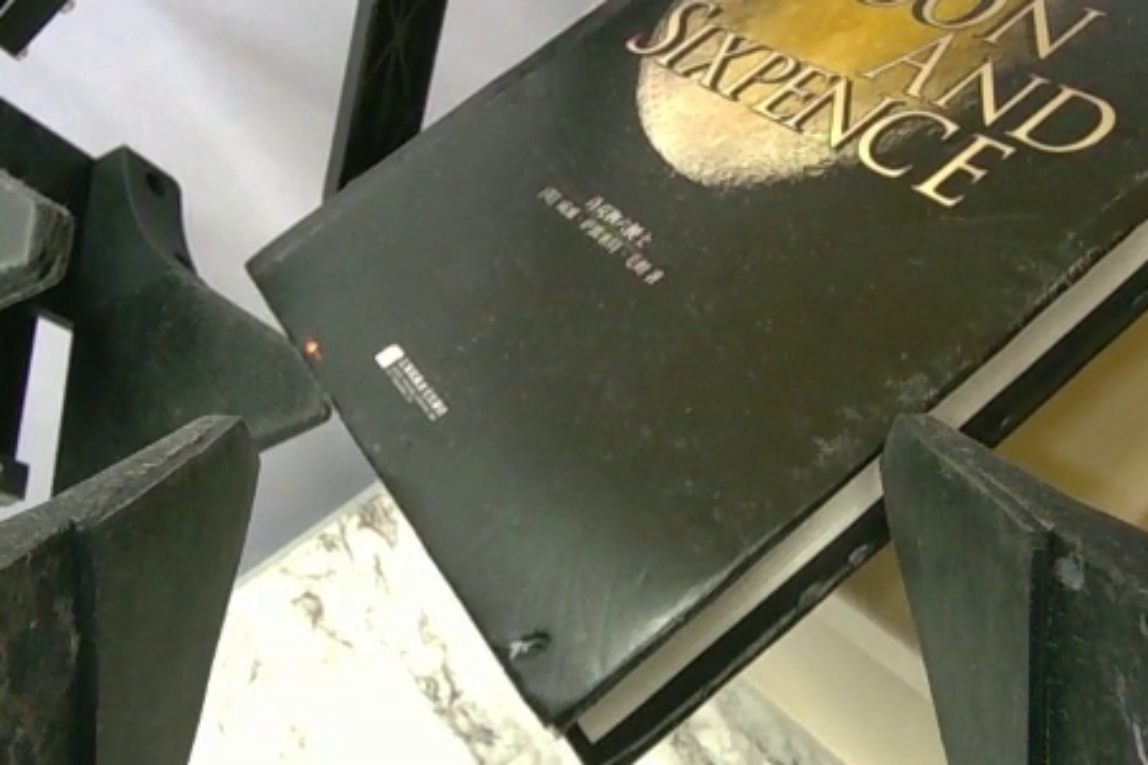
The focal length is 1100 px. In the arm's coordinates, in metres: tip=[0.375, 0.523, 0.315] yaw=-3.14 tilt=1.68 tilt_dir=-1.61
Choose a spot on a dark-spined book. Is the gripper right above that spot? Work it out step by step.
Dark-spined book: at (829, 191)
Spot straight below the gripper: (611, 513)
Gap right in the picture ≈ 0.042 m
Gap up in the picture ≈ 0.054 m
Picture right, in the arm's axes = (cos(yaw), sin(yaw)) = (cos(-3.14), sin(-3.14)) = (-1.000, -0.002)
Picture up, in the arm's axes = (-sin(yaw), cos(yaw)) = (0.002, -1.000)
Move = gap right * picture right + gap up * picture up = 0.042 * (-1.000, -0.002) + 0.054 * (0.002, -1.000) = (-0.042, -0.054) m
Target = tip + move = (0.375, 0.523) + (-0.042, -0.054) = (0.333, 0.469) m
Distance to move = sqrt((-0.042)^2 + (-0.054)^2) = 0.068 m
Lined up (within 0.02 m)? 0.068 >= 0.02, so no
